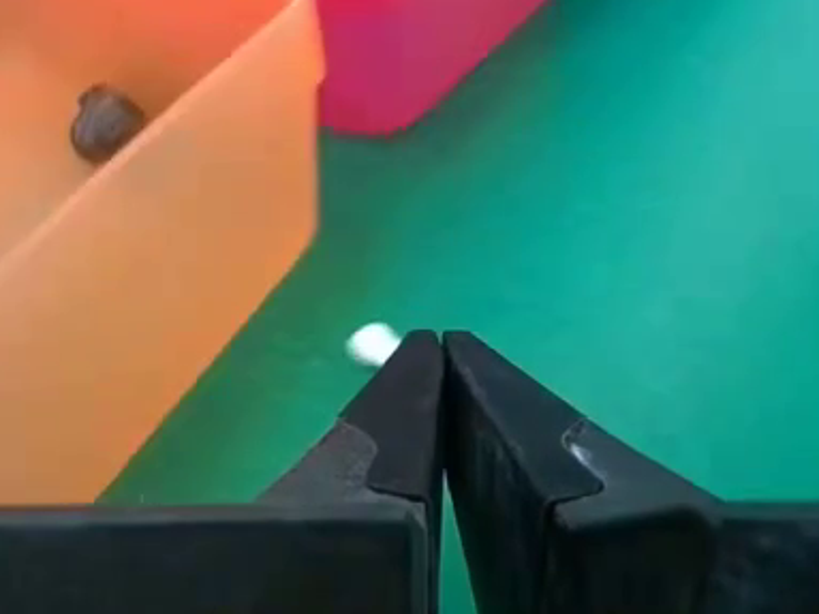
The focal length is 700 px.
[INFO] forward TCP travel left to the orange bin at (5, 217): 13 cm
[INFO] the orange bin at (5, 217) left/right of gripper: left
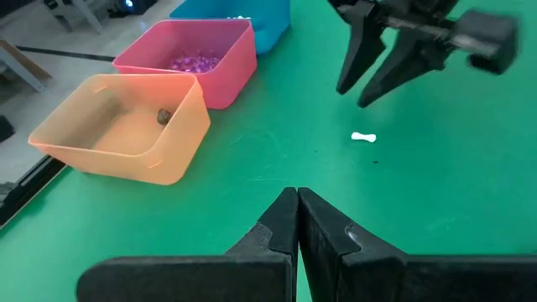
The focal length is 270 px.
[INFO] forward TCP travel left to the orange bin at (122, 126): 31 cm
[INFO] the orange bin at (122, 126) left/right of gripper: left
